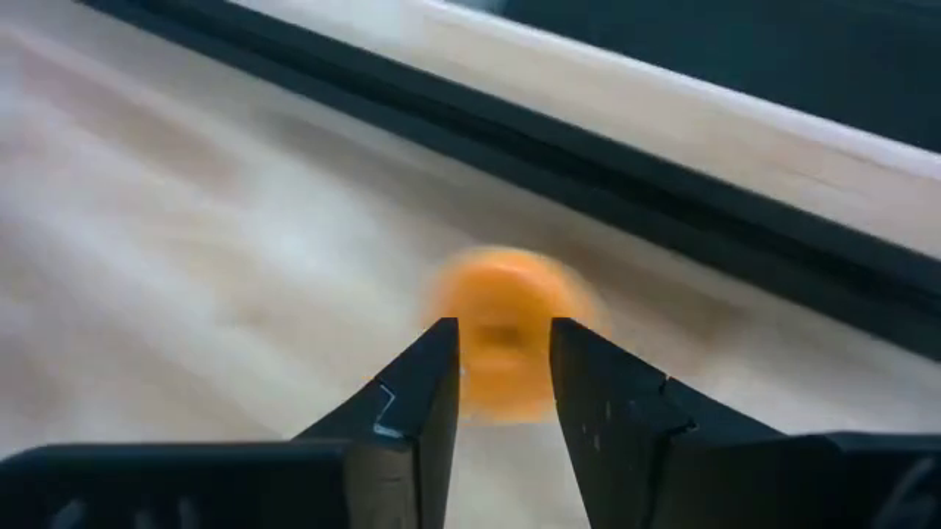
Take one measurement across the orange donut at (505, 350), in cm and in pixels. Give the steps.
Real size: about 5.2 cm
Edges: (492, 423), (526, 251)
Size in pixels = sqrt((526 - 492)^2 + (423 - 251)^2) = 175 px
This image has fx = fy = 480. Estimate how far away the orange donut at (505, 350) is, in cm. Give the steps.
Depth = focal length * real size / size in pixels = 480 * 5.2 / 175 = 14.3 cm
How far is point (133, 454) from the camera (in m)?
0.035
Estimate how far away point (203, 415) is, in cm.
21.8
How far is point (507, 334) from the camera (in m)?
0.141
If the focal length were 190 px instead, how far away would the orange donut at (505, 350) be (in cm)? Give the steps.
Depth = focal length * real size / size in pixels = 190 * 5.2 / 175 = 5.6 cm
